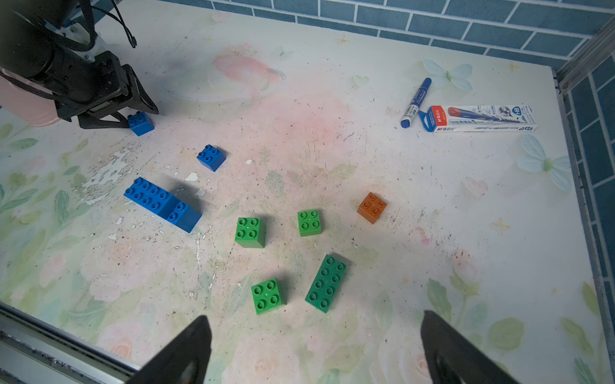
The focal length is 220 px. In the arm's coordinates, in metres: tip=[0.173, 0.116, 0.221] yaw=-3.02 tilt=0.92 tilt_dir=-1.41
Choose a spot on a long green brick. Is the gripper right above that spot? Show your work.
Long green brick: at (323, 290)
Spot straight below the gripper: (318, 313)
Offset right in the picture ~ 0.007 m
Offset up in the picture ~ 0.026 m
Picture right, in the arm's axes = (cos(yaw), sin(yaw)) = (cos(-3.02), sin(-3.02)) = (-0.993, -0.121)
Picture up, in the arm's axes = (-sin(yaw), cos(yaw)) = (0.121, -0.993)
Move = offset right * picture right + offset up * picture up = 0.007 * (-0.993, -0.121) + 0.026 * (0.121, -0.993) = (-0.004, -0.027) m
Target = tip + move = (0.173, 0.116) + (-0.004, -0.027) = (0.169, 0.089) m
Length of the move = sqrt((-0.004)**2 + (-0.027)**2) = 0.027 m
Lined up (within 0.02 m)? 0.027 >= 0.02, so no
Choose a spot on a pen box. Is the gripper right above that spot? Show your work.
Pen box: at (443, 117)
Spot straight below the gripper: (318, 313)
Offset right in the picture ~ 0.227 m
Offset up in the picture ~ 0.300 m
Picture right, in the arm's axes = (cos(yaw), sin(yaw)) = (cos(-3.02), sin(-3.02)) = (-0.993, -0.121)
Picture up, in the arm's axes = (-sin(yaw), cos(yaw)) = (0.121, -0.993)
Move = offset right * picture right + offset up * picture up = 0.227 * (-0.993, -0.121) + 0.300 * (0.121, -0.993) = (-0.189, -0.325) m
Target = tip + move = (0.173, 0.116) + (-0.189, -0.325) = (-0.016, -0.209) m
Length of the move = sqrt((-0.189)**2 + (-0.325)**2) = 0.376 m
Lined up (within 0.02 m)? 0.376 >= 0.02, so no
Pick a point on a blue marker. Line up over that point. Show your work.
Blue marker: at (421, 92)
Spot straight below the gripper: (318, 313)
Offset right in the picture ~ 0.199 m
Offset up in the picture ~ 0.356 m
Picture right, in the arm's axes = (cos(yaw), sin(yaw)) = (cos(-3.02), sin(-3.02)) = (-0.993, -0.121)
Picture up, in the arm's axes = (-sin(yaw), cos(yaw)) = (0.121, -0.993)
Move = offset right * picture right + offset up * picture up = 0.199 * (-0.993, -0.121) + 0.356 * (0.121, -0.993) = (-0.155, -0.378) m
Target = tip + move = (0.173, 0.116) + (-0.155, -0.378) = (0.018, -0.262) m
Length of the move = sqrt((-0.155)**2 + (-0.378)**2) = 0.409 m
Lined up already (within 0.02 m)? 0.409 >= 0.02, so no
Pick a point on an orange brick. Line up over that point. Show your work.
Orange brick: at (370, 210)
Spot straight below the gripper: (318, 313)
Offset right in the picture ~ 0.078 m
Offset up in the picture ~ 0.130 m
Picture right, in the arm's axes = (cos(yaw), sin(yaw)) = (cos(-3.02), sin(-3.02)) = (-0.993, -0.121)
Picture up, in the arm's axes = (-sin(yaw), cos(yaw)) = (0.121, -0.993)
Move = offset right * picture right + offset up * picture up = 0.078 * (-0.993, -0.121) + 0.130 * (0.121, -0.993) = (-0.062, -0.139) m
Target = tip + move = (0.173, 0.116) + (-0.062, -0.139) = (0.111, -0.023) m
Length of the move = sqrt((-0.062)**2 + (-0.139)**2) = 0.152 m
Lined up already (within 0.02 m)? 0.152 >= 0.02, so no
